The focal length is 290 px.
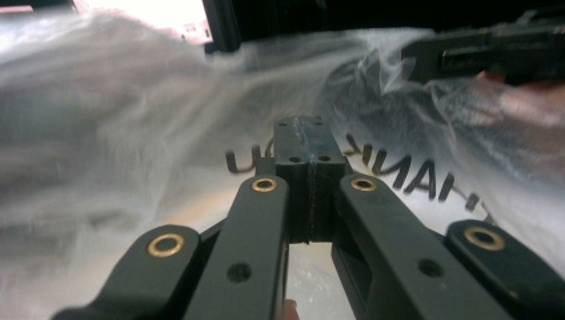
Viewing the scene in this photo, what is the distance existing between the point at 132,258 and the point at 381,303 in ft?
0.160

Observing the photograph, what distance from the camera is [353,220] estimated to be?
0.068m

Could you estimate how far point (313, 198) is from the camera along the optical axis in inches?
3.51

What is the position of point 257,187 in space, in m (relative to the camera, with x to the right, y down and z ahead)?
(-0.006, 0.007, 0.077)

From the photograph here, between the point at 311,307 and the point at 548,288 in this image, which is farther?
the point at 311,307

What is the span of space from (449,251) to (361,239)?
0.017 m

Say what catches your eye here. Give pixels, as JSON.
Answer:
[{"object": "printed film", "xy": [133, 134]}]

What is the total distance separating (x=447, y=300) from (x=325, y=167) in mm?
47

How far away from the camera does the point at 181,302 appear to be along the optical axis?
4.9 centimetres

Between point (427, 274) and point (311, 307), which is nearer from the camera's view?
point (427, 274)

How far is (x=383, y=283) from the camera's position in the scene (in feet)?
0.177

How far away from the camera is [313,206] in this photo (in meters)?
0.090

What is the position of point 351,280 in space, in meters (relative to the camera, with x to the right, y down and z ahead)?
(0.018, 0.031, 0.074)

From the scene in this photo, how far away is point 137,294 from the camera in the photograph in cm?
4.6

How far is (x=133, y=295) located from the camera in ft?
0.152

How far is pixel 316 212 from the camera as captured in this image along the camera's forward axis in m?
0.091

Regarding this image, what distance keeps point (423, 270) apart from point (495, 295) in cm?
1.1

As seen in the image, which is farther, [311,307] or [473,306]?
[311,307]
